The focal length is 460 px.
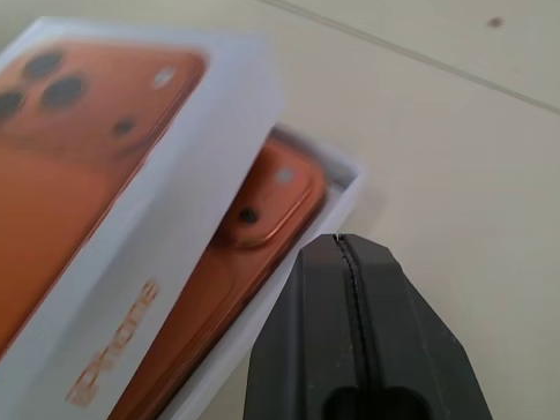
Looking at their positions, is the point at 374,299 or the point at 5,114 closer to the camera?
the point at 374,299

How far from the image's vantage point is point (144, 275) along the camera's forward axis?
0.114 meters

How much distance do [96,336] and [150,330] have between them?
0.015 meters

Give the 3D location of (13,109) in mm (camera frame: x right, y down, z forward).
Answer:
(-90, -34, 156)

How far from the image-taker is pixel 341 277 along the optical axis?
2.91 inches

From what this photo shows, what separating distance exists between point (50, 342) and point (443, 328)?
8.2 cm

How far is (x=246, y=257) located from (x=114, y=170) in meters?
0.049

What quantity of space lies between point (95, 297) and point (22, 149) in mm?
65

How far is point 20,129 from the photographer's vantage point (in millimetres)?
148

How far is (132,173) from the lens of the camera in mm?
122

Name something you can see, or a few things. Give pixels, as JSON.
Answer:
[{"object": "phone", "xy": [268, 202]}]

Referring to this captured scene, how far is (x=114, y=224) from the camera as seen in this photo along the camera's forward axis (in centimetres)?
11.3

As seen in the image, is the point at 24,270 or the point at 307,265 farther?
the point at 24,270

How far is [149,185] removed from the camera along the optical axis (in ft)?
0.387

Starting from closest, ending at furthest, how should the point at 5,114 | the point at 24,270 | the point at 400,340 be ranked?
the point at 400,340, the point at 24,270, the point at 5,114

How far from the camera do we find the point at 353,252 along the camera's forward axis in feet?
0.267

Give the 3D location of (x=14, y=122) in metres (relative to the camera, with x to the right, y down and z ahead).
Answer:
(-0.086, -0.028, 0.151)

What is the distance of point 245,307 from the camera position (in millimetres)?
145
